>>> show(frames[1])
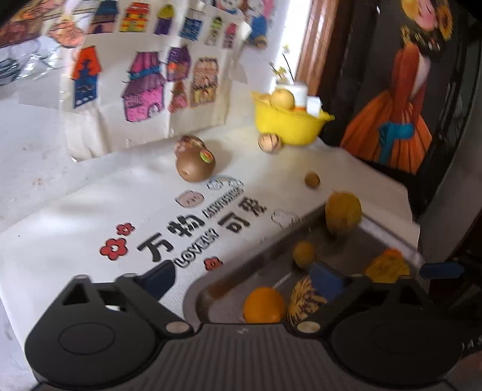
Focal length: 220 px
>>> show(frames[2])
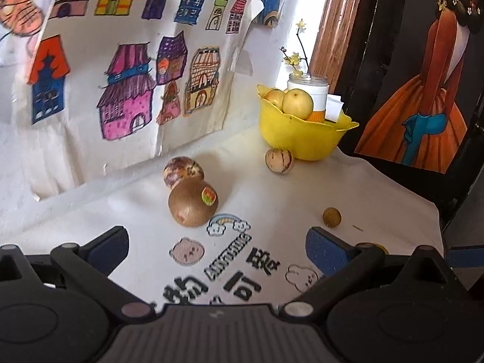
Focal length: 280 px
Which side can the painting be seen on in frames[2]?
right
